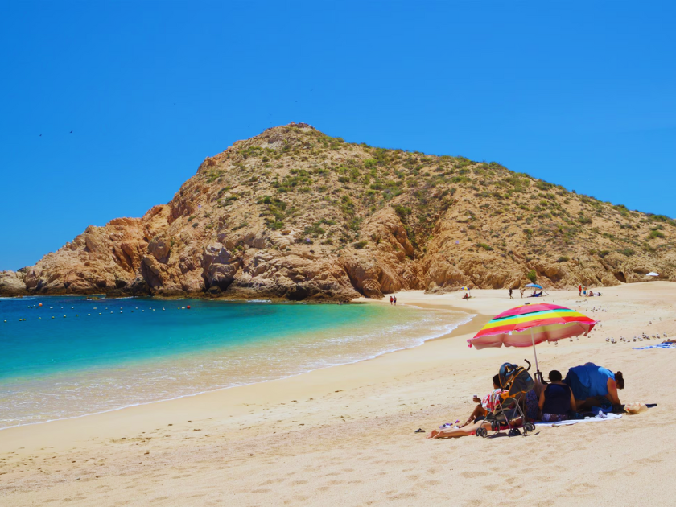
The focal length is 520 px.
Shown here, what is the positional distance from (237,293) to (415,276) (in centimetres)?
1610

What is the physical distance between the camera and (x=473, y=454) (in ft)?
18.6

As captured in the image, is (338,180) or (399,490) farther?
(338,180)

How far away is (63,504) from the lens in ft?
18.2

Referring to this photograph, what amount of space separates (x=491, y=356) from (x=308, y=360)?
5.68 meters

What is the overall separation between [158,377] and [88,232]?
53710 mm

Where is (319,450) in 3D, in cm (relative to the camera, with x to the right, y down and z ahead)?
(-23, 258, 683)

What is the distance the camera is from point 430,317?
93.8 ft

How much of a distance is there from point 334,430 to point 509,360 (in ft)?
21.8

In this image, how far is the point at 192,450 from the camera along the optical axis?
25.5 feet

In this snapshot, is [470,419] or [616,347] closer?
[470,419]

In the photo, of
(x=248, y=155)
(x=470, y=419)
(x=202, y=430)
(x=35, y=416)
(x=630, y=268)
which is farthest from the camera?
(x=248, y=155)

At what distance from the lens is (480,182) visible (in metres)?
53.1

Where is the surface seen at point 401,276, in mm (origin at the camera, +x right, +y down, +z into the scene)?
(5832, 2094, 47150)

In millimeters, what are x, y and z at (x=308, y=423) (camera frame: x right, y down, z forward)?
(-485, 2882, 8843)

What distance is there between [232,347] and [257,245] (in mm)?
27539

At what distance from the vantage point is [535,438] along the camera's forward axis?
19.9ft

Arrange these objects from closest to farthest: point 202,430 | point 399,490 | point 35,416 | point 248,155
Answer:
point 399,490
point 202,430
point 35,416
point 248,155

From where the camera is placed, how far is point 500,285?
41.2m

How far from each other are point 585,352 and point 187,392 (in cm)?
982

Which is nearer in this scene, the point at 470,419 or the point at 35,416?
the point at 470,419

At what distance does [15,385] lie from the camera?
47.3 feet

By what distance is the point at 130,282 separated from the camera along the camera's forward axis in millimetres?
59150
